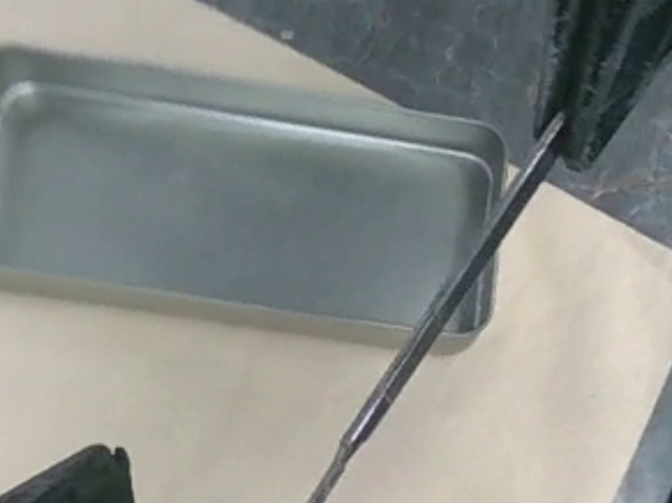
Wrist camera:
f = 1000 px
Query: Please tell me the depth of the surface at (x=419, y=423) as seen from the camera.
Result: About 374 millimeters.
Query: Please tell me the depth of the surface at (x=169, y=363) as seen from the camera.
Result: About 378 millimeters.
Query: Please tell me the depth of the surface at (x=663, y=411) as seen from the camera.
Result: About 382 millimeters.
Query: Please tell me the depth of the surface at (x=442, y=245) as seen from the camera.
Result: About 399 millimeters.
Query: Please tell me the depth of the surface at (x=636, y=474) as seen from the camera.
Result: About 373 millimeters.
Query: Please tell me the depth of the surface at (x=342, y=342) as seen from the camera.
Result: About 384 millimeters.
